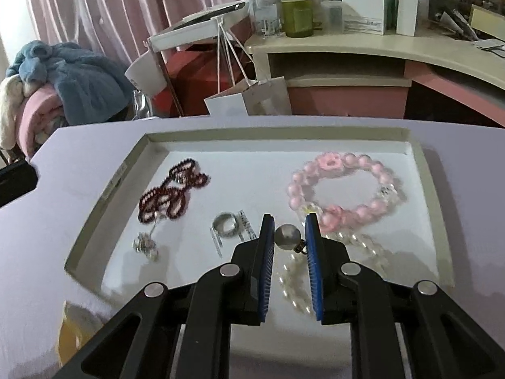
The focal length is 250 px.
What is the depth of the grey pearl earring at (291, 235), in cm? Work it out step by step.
Actual span ≈ 1.2 cm
Opposite edges: (288, 250), (294, 225)
Span in the image = √((294 - 288)² + (250 - 225)²) = 26 px
Distance = focal length · actual span / span in the image = 250 · 1.2 / 26 = 11.5 cm
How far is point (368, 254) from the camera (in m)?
0.160
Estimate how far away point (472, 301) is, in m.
0.118
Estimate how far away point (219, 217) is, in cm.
19.6
